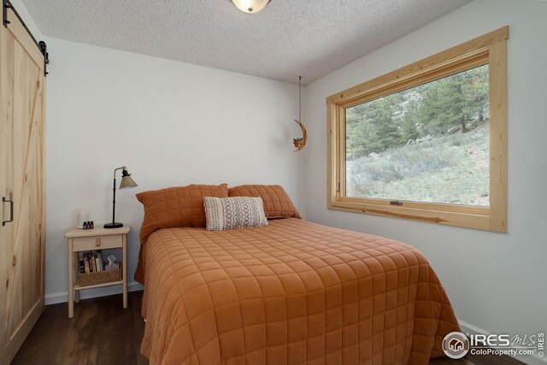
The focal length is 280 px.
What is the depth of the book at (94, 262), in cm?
241.0
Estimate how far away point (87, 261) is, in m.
2.39
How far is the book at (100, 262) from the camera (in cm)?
244.3
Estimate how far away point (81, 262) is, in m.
2.44
